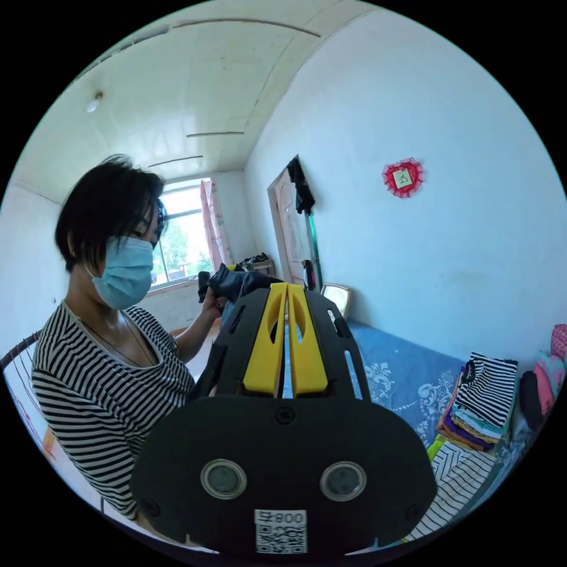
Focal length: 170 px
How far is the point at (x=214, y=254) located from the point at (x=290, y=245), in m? approximately 2.089 meters
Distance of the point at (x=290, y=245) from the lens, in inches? approximately 106.7 inches
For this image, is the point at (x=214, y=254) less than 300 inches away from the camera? yep
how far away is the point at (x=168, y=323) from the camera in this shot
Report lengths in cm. approximately 361.6 centimeters
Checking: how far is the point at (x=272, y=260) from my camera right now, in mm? approximately 3378 millimeters
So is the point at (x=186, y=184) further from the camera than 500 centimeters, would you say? nope
